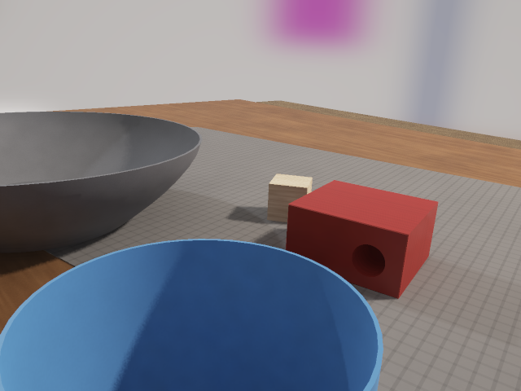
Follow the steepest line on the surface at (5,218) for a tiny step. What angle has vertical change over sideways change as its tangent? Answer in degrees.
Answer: 51 degrees
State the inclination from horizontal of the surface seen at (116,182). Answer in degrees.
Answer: 71 degrees
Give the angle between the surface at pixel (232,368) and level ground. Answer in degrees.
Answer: 82 degrees
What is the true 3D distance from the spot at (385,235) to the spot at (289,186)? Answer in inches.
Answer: 4.3 in
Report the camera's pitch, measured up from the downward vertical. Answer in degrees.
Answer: 71 degrees
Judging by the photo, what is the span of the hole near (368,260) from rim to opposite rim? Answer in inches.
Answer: 0.8 in
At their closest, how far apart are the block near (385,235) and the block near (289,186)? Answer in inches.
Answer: 0.8 in
